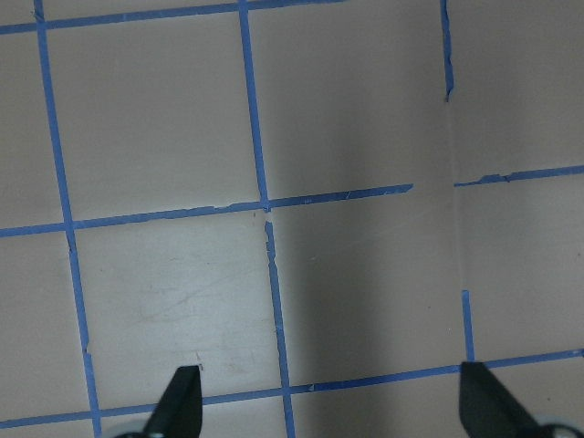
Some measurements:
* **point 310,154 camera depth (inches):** 20.6
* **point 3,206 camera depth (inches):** 20.1
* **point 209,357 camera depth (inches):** 21.0
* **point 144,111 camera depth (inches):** 20.1
